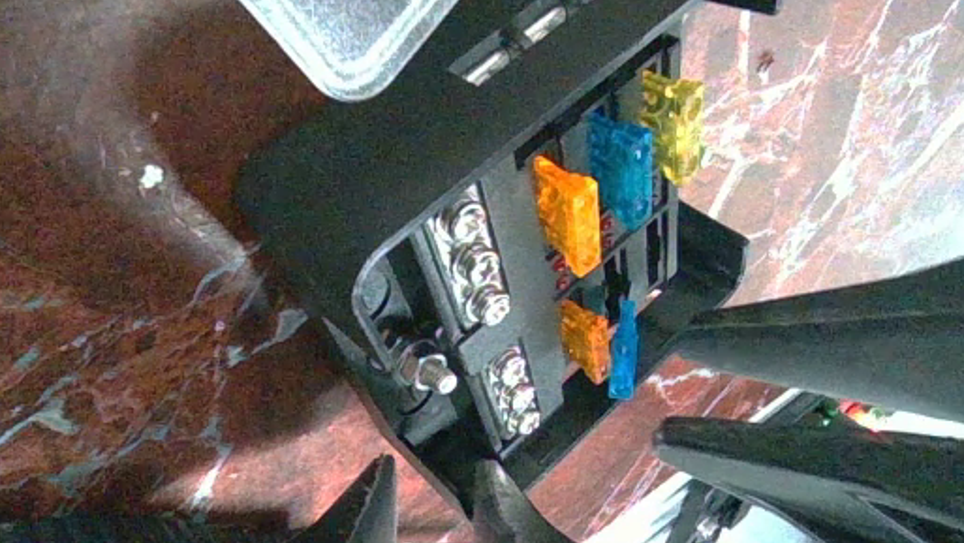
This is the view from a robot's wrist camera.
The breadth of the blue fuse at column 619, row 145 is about 1.0 cm.
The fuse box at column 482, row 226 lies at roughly 10.8 cm from the camera.
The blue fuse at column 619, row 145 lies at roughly 11.3 cm from the camera.
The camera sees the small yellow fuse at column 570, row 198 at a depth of 11.0 cm.
